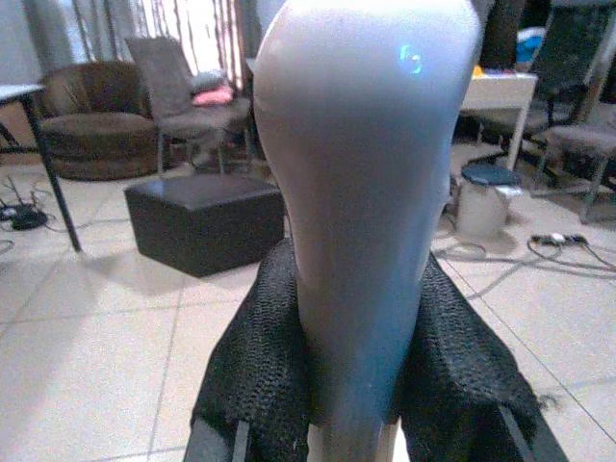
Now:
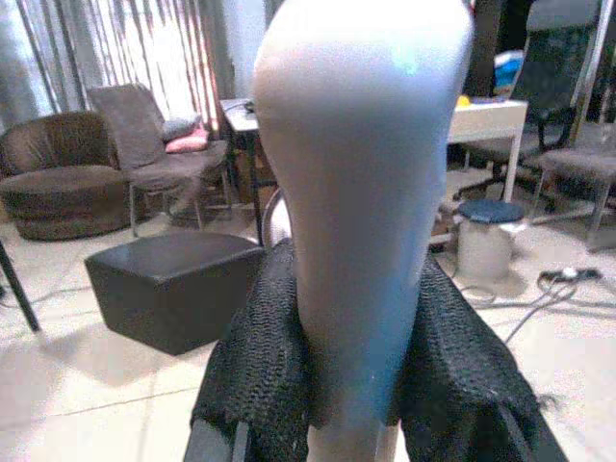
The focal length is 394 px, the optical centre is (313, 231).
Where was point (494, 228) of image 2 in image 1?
[491, 190]
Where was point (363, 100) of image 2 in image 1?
moved
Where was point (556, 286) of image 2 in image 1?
[544, 248]
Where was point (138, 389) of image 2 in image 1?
[167, 300]
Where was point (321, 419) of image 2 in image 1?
on the gripper
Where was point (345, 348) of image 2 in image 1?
on the gripper
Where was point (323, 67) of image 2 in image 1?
moved
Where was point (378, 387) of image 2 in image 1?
on the gripper
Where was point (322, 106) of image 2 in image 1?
moved
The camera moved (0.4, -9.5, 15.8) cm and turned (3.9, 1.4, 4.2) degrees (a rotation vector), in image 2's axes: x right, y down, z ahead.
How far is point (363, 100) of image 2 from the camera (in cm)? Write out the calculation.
Match in image 1: it moved, so can't triangulate
Depth ~ 5.8 cm
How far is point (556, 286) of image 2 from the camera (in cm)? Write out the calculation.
Match in image 1: (544, 248)
Lens distortion: small
With the camera's turn undone = (544, 248) rotated by (-3.9, -1.4, -4.2) degrees = (534, 258)
Shift in y = 258 - 286 = -28 px
Pixels from centre = 258 - 231 = 27 px
Depth = (focal length * move down - pixels from centre * move ahead) / shift = (394 * (-9.5) - 27 * 15.8) / (-28) = (-3743 - 426.6) / (-28) = -4169.6 / (-28) = 148.9 cm
